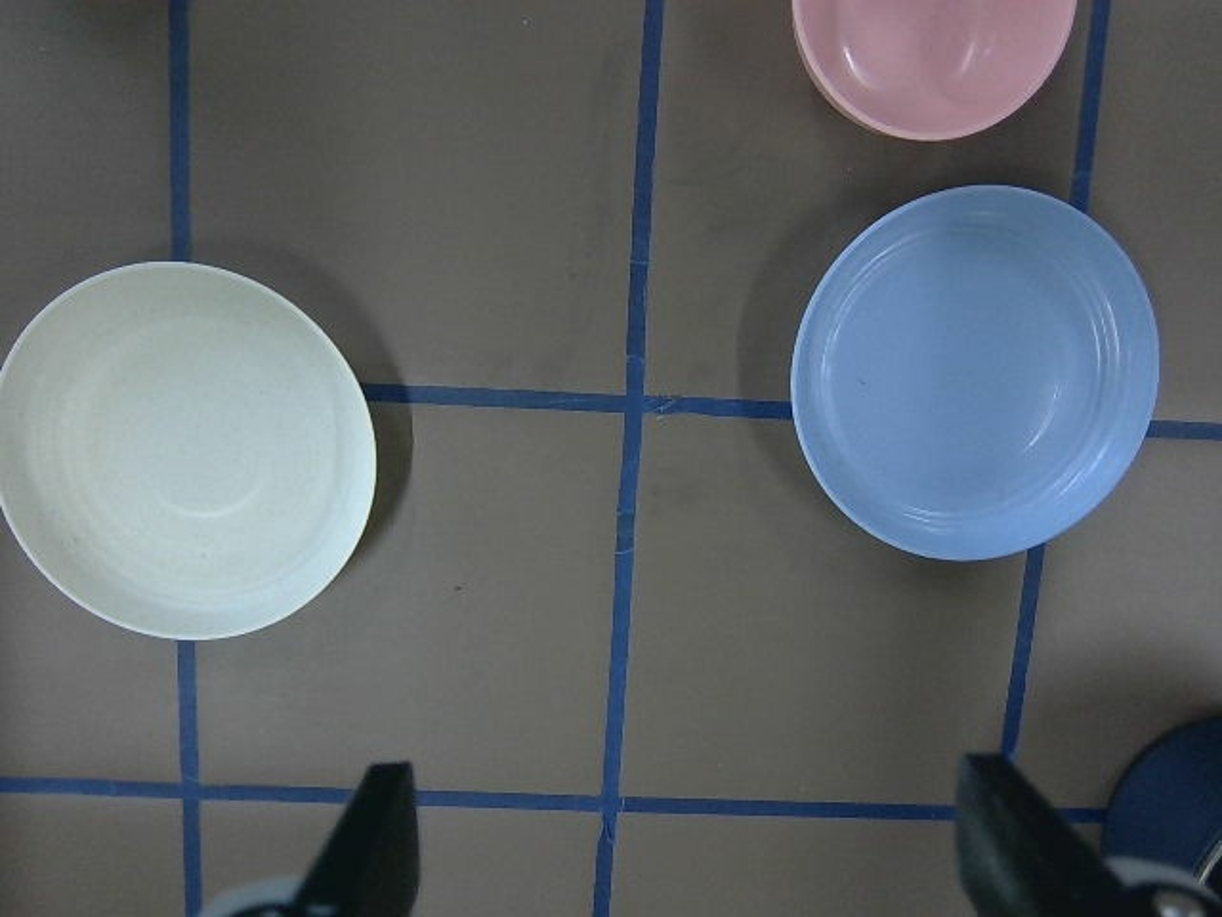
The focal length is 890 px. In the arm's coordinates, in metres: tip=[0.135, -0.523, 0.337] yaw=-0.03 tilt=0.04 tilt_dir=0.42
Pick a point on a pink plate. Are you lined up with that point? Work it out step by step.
Pink plate: pixel (913, 67)
Going straight down, the gripper lands at: (616, 504)
Gap right in the picture ≈ 0.159 m
Gap up in the picture ≈ 0.229 m
Picture right, in the arm's axes = (cos(yaw), sin(yaw)) = (cos(-0.03), sin(-0.03)) = (1.000, -0.030)
Picture up, in the arm's axes = (-sin(yaw), cos(yaw)) = (0.030, 1.000)
Move = gap right · picture right + gap up · picture up = 0.159 · (1.000, -0.030) + 0.229 · (0.030, 1.000) = (0.166, 0.224) m
Goal = tip + move = (0.135, -0.523) + (0.166, 0.224) = (0.301, -0.299) m
Length of the move = √(0.166² + 0.224²) = 0.279 m
Lined up (within 0.02 m)? 0.279 ≥ 0.02, so no
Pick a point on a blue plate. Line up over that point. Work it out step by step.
Blue plate: pixel (974, 381)
Going straight down, the gripper lands at: (616, 504)
Gap right in the picture ≈ 0.200 m
Gap up in the picture ≈ 0.065 m
Picture right, in the arm's axes = (cos(yaw), sin(yaw)) = (cos(-0.03), sin(-0.03)) = (1.000, -0.030)
Picture up, in the arm's axes = (-sin(yaw), cos(yaw)) = (0.030, 1.000)
Move = gap right · picture right + gap up · picture up = 0.200 · (1.000, -0.030) + 0.065 · (0.030, 1.000) = (0.202, 0.059) m
Goal = tip + move = (0.135, -0.523) + (0.202, 0.059) = (0.337, -0.464) m
Length of the move = √(0.202² + 0.059²) = 0.210 m
Lined up before moving (within 0.02 m)? 0.210 ≥ 0.02, so no
